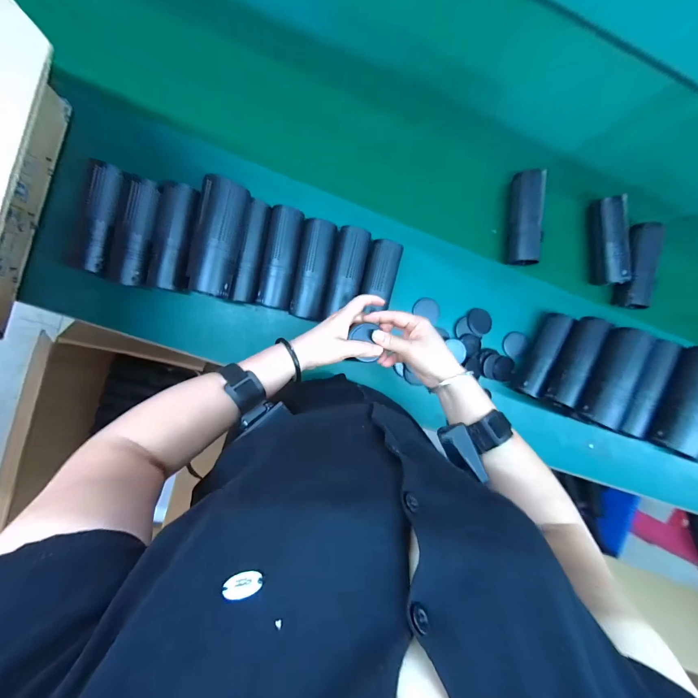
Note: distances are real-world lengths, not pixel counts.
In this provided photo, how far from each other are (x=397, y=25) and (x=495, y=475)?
0.779 meters

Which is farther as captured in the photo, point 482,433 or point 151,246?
point 151,246

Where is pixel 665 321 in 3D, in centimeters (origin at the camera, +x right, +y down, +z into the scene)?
(86.4, -7.5, 85.3)

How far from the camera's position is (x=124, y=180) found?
1.553 ft

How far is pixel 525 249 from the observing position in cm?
56.7

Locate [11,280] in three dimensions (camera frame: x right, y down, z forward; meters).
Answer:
(-0.517, -0.105, 0.479)

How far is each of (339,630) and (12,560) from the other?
17.0 centimetres

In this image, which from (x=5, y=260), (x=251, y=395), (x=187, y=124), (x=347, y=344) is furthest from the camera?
(x=187, y=124)

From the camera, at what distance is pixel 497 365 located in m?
0.606

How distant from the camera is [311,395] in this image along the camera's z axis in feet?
1.375

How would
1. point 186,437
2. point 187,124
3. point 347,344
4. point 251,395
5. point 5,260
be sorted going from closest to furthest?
point 186,437 → point 251,395 → point 347,344 → point 5,260 → point 187,124

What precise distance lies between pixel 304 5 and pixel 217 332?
0.582 m

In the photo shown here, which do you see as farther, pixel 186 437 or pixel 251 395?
pixel 251 395

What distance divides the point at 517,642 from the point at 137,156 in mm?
747

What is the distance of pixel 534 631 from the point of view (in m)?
0.162

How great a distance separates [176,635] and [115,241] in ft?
1.760

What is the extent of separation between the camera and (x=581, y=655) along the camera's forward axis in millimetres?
158

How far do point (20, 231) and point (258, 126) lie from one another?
429mm

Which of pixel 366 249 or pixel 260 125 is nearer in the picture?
pixel 366 249

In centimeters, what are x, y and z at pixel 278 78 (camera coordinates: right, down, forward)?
(-13.2, -50.8, 58.7)

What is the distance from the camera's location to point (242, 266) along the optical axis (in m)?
0.496

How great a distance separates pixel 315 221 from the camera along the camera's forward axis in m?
0.518

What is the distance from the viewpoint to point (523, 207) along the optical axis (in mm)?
574
